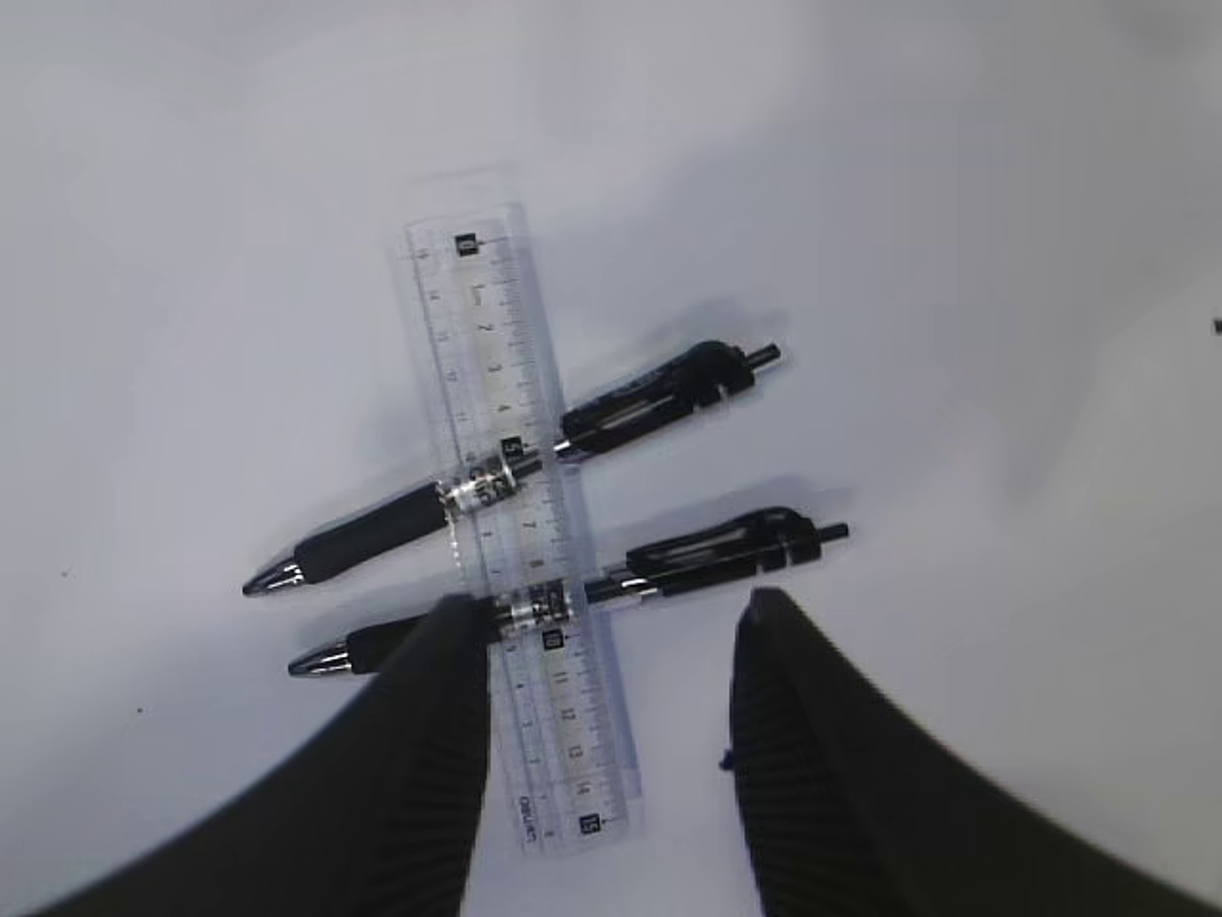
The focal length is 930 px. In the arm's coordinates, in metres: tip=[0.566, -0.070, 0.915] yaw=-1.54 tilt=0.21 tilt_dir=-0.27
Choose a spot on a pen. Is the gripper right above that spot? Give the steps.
Pen: pixel (766, 539)
Spot straight below the gripper: (566, 420)
Gap right in the image ≈ 0.050 m
Gap up in the image ≈ -0.031 m
Image right, in the arm's axes = (cos(yaw), sin(yaw)) = (cos(-1.54), sin(-1.54)) = (0.031, -1.000)
Image up, in the arm's axes = (-sin(yaw), cos(yaw)) = (1.000, 0.031)
Move = gap right · image right + gap up · image up = 0.050 · (0.031, -1.000) + (-0.031) · (1.000, 0.031) = (-0.029, -0.051) m
New position = tip + move = (0.566, -0.070) + (-0.029, -0.051) = (0.537, -0.121) m
Distance to move = √((-0.029)² + (-0.051)²) = 0.059 m
Lined up (within 0.02 m)? 0.059 ≥ 0.02, so no
